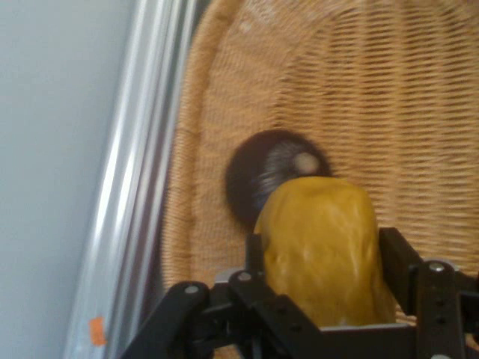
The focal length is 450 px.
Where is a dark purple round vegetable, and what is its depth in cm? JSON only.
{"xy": [273, 157], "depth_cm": 29.6}
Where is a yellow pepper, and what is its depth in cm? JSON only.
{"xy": [316, 226], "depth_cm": 17.0}
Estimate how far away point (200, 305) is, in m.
0.13
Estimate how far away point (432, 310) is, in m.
0.11
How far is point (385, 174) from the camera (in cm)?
32.2
